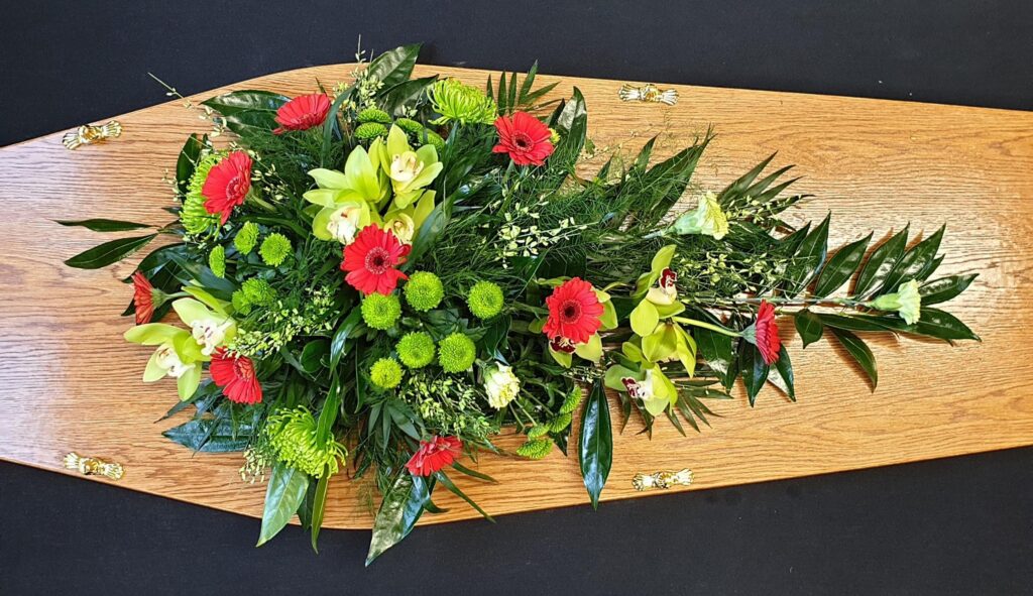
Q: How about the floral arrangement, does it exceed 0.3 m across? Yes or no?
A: yes
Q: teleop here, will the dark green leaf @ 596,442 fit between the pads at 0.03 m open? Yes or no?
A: no
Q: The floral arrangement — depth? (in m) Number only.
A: 1.103
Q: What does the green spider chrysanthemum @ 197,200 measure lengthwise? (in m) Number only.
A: 0.096
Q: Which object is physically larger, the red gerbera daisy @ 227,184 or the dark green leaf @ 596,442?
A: dark green leaf
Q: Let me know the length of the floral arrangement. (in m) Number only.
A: 1.107
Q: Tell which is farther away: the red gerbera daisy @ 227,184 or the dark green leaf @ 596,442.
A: dark green leaf
